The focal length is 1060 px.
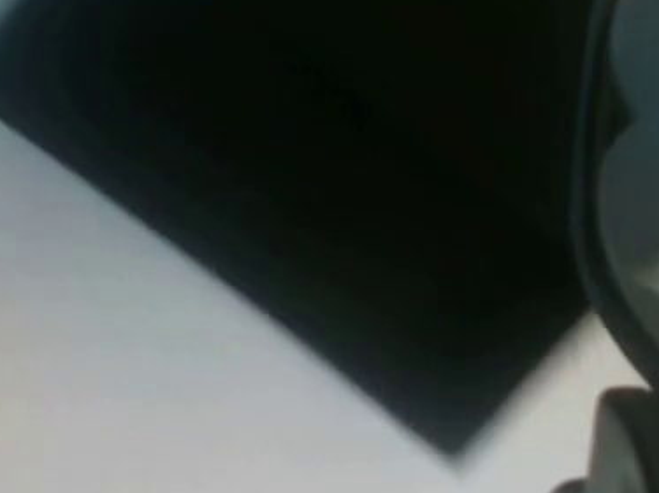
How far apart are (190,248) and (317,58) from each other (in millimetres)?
62

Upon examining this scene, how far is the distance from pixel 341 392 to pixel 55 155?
10.3 cm

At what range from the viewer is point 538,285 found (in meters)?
0.277

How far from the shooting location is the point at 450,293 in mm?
281

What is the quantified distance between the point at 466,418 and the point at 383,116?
8.3 centimetres

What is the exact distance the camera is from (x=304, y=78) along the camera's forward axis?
0.923ft

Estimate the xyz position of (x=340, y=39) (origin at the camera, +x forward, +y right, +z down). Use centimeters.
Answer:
(27.9, 0.3, -5.4)

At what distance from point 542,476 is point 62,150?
157 mm

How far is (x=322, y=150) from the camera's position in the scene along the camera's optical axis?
0.927 ft

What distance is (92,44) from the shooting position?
29.0 centimetres

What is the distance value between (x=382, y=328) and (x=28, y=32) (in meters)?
0.126

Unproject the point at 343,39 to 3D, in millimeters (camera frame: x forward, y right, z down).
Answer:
(279, 4, -54)

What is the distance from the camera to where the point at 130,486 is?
0.301 m

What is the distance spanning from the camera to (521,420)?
28.2 cm

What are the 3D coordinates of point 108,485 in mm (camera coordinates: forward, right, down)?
(302, -63, 68)

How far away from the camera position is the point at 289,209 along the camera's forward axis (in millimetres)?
286

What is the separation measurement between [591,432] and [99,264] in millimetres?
140

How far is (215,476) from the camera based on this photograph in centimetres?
29.7
